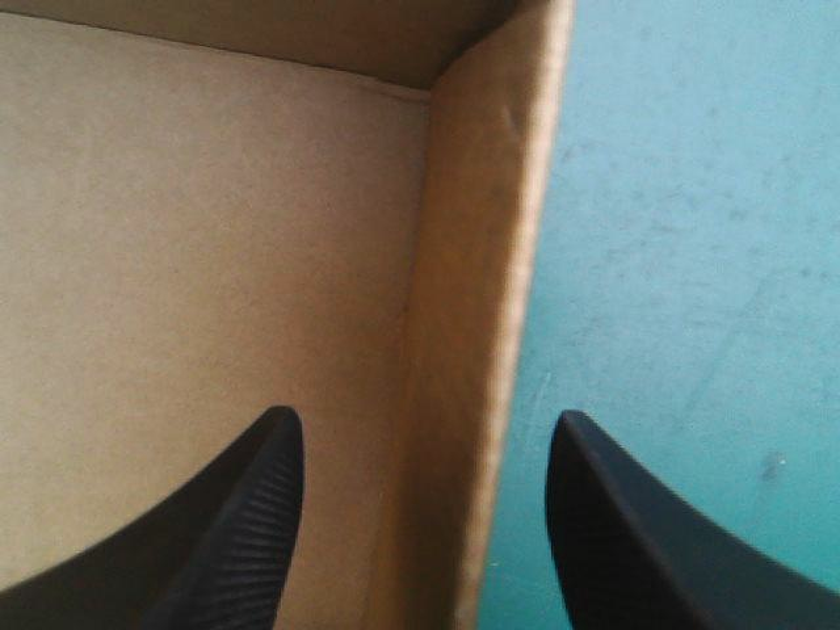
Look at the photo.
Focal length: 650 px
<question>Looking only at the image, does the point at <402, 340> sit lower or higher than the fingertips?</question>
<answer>Higher.</answer>
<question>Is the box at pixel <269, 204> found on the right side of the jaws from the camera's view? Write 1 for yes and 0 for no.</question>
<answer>0</answer>
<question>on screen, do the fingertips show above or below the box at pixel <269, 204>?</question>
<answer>Below.</answer>
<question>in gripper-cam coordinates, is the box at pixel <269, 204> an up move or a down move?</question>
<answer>Up.</answer>
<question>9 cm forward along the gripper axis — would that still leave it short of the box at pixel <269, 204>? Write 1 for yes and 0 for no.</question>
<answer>0</answer>
